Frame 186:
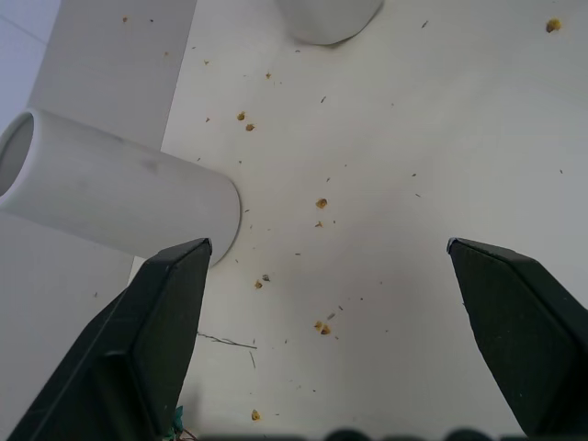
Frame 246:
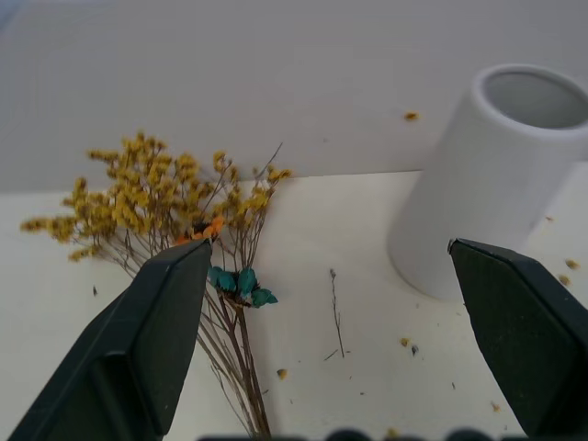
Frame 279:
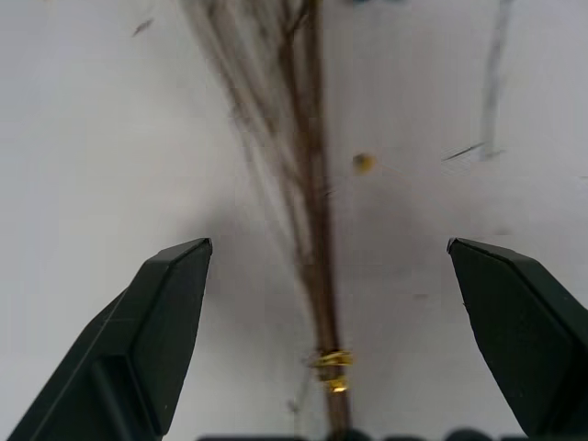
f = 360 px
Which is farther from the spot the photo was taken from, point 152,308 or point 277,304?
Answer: Point 277,304.
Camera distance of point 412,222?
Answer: 11.8 cm.
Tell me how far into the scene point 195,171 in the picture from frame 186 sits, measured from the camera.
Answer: 24.7 cm.
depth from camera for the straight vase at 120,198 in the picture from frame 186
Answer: 19.7 cm.
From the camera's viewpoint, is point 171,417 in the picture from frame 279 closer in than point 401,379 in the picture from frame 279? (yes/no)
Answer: Yes.
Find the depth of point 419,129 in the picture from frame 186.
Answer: 21.8 cm.
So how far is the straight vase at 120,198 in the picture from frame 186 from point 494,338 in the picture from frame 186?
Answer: 18.6 cm.
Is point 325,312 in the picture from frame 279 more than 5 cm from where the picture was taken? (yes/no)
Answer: Yes.
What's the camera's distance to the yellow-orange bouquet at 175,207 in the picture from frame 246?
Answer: 25.5 cm.
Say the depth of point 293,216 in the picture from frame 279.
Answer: 11.6 cm.
